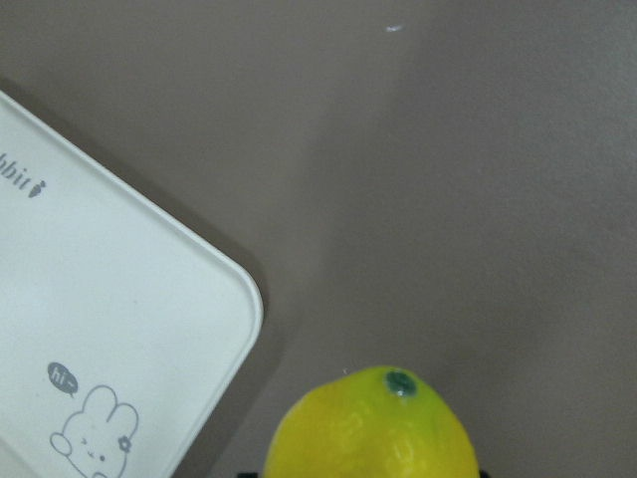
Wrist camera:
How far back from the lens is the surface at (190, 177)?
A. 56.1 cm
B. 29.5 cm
B
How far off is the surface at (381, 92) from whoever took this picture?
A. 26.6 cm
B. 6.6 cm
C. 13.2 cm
A
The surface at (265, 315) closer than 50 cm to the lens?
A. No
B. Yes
B
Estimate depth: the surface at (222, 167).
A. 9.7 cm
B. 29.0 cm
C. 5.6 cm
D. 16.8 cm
B
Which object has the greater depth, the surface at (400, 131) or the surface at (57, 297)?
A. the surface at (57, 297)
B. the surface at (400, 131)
A
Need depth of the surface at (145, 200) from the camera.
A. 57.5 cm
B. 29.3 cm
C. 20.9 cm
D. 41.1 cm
B
